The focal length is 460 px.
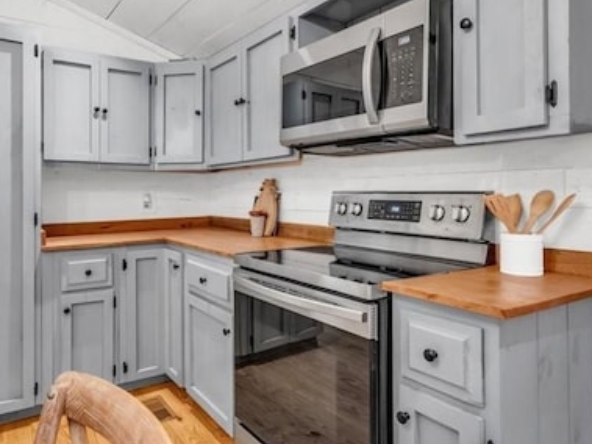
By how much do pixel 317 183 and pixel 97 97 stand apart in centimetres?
147

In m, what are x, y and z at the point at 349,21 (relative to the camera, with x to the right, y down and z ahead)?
(0.25, -0.97, 2.23)

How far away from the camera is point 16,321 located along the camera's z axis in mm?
2321

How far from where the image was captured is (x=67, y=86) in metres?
2.62

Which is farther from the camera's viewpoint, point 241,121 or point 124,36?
point 124,36

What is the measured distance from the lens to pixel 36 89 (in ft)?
7.59

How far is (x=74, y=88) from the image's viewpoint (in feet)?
8.67

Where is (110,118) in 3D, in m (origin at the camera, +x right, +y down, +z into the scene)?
(-1.18, -0.66, 2.80)

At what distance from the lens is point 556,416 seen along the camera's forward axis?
1346 mm

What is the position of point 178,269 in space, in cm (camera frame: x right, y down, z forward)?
(-68, 27, 261)

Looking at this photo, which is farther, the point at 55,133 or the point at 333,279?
the point at 55,133

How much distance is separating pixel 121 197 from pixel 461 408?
2634 millimetres

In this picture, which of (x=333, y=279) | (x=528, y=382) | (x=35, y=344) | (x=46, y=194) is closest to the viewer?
(x=528, y=382)

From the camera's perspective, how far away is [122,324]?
8.72 ft

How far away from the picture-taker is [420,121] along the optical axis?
61.4 inches

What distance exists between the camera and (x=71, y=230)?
9.72ft

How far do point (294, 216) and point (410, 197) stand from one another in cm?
88

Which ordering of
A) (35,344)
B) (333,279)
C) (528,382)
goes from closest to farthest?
(528,382) < (333,279) < (35,344)

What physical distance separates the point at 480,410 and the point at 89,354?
2.14m

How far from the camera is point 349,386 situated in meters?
1.48

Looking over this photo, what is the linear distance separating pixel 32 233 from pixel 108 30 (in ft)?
5.25

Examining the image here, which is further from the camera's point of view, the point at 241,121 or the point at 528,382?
the point at 241,121

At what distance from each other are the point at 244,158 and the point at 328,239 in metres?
0.65
